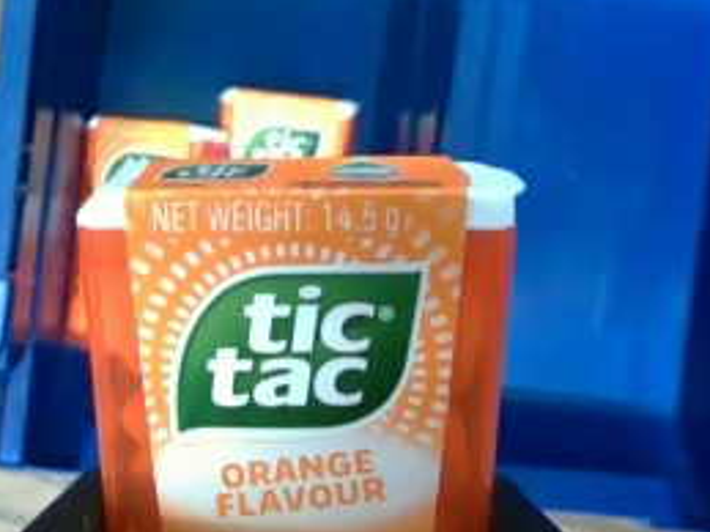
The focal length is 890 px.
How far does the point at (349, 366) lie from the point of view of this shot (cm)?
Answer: 8.2
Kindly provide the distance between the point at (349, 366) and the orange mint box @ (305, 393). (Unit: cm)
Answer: 0.5
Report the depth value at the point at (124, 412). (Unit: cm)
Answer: 8.2
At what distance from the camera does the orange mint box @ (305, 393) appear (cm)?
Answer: 8.2
